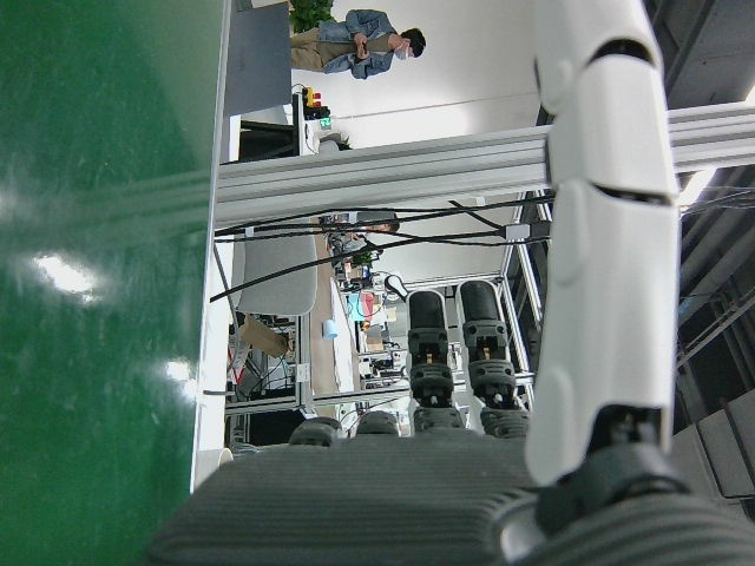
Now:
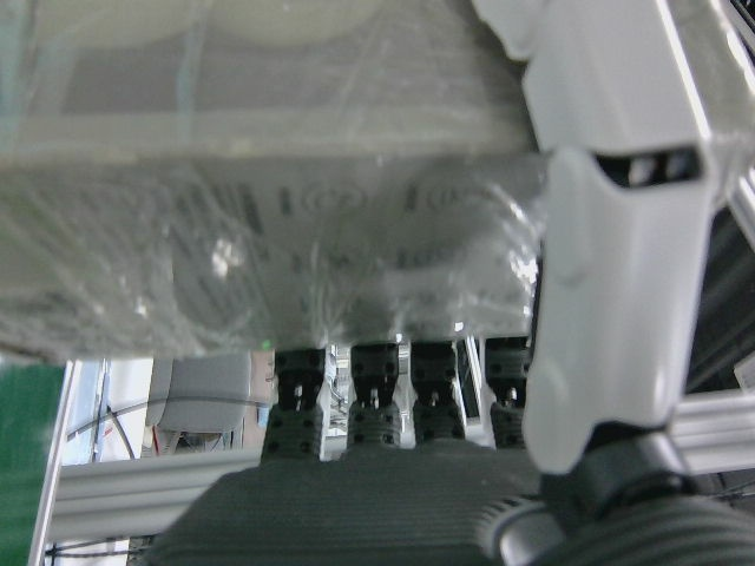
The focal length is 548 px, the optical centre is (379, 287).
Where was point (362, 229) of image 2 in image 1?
out of view
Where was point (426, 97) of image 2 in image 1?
out of view
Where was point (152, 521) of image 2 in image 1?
[288, 206]
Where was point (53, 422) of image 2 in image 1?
[219, 58]
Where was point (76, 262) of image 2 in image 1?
out of view
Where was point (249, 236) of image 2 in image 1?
out of view
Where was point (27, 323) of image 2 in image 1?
out of view
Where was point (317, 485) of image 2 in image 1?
on the gripper
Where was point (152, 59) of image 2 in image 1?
out of view
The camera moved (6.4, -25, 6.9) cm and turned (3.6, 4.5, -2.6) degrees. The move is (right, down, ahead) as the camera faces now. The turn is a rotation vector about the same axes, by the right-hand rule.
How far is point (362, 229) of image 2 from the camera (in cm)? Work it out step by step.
Match in image 1: out of view, so can't triangulate
Depth ≈ 8.9 cm
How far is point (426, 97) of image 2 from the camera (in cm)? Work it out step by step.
Match in image 1: out of view, so can't triangulate
Depth ≈ 7.4 cm
